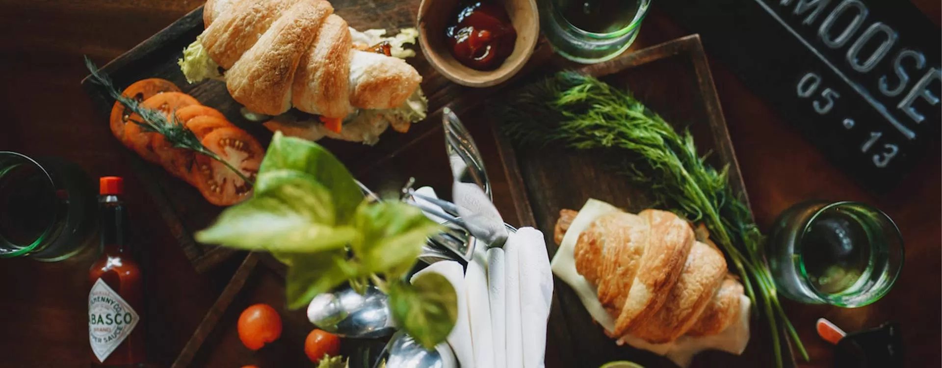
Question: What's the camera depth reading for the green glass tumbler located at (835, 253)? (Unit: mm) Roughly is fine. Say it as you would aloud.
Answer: five hundred five millimetres

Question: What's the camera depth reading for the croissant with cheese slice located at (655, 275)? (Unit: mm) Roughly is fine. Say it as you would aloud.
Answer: four hundred fifty-eight millimetres

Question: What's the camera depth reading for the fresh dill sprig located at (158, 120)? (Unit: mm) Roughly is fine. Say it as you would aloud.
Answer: four hundred seventy-four millimetres

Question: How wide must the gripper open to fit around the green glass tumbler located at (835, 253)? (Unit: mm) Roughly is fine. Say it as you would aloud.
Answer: eighty-eight millimetres

